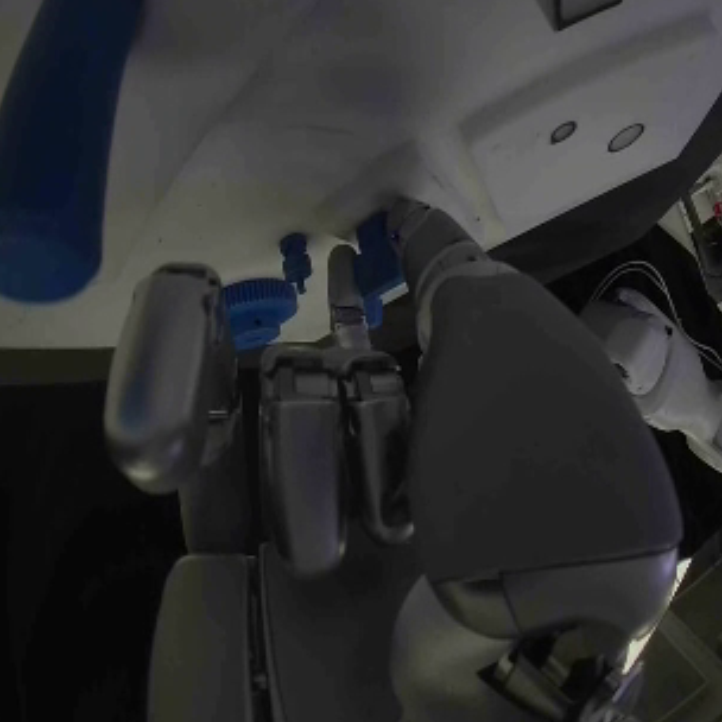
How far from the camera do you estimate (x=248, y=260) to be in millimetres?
154

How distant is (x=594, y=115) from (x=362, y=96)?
100 mm

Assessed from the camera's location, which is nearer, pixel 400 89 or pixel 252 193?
pixel 400 89

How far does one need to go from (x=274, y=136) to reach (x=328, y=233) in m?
0.058

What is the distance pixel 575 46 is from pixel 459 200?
86 millimetres

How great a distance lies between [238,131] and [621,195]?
308 millimetres

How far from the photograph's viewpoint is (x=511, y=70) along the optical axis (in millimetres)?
79

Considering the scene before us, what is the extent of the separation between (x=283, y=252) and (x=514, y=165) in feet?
0.372

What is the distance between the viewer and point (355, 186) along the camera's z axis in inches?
4.72

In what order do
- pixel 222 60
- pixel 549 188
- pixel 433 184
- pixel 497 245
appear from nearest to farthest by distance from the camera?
1. pixel 222 60
2. pixel 433 184
3. pixel 549 188
4. pixel 497 245

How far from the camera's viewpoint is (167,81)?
4.7 centimetres

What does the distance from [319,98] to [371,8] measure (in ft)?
0.090

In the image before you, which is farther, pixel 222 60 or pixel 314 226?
pixel 314 226

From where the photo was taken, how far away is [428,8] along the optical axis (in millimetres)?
58

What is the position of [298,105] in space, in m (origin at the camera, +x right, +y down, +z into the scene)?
(-0.020, -0.058, 0.080)

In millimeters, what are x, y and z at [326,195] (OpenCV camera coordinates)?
(-16, -54, 126)

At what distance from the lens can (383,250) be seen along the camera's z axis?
0.449ft

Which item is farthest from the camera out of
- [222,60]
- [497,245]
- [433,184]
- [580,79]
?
[497,245]

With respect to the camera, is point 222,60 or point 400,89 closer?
point 222,60

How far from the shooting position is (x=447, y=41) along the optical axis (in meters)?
0.068

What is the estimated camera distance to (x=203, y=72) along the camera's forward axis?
4.8 cm

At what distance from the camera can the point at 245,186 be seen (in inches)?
4.13

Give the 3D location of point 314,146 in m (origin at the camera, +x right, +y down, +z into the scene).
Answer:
(-0.017, -0.057, 0.097)
